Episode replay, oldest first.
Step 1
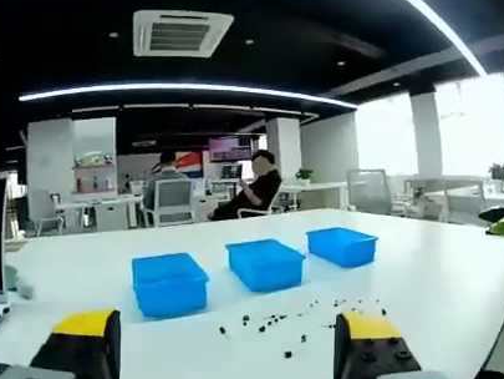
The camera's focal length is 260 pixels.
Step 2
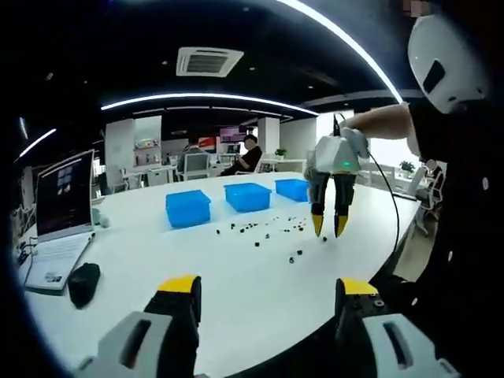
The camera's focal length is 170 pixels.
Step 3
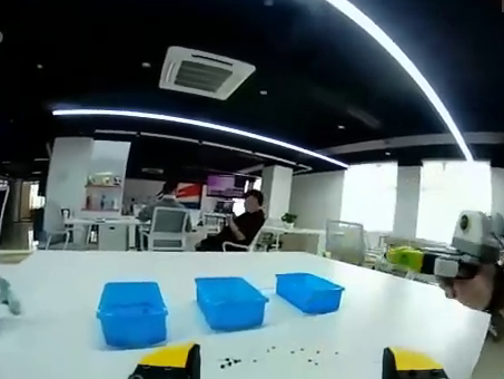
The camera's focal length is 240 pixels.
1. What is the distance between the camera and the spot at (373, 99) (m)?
It's about 2.59 m away.
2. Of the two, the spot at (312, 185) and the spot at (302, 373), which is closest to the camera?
The spot at (302, 373) is closer to the camera.
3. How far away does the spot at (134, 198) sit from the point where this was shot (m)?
It's roughly 4.78 m from the lens.
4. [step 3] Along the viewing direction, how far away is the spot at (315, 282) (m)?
That's 0.59 m.
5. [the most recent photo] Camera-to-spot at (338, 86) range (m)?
It's roughly 2.51 m from the lens.
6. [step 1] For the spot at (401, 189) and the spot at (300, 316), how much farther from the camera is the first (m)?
Just about 4.06 m.
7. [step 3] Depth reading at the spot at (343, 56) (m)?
Approximately 1.96 m.
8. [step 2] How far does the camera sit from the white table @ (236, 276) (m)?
Looks like 0.22 m.
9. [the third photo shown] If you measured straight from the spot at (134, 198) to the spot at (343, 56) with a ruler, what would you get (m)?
Estimated: 4.70 m.
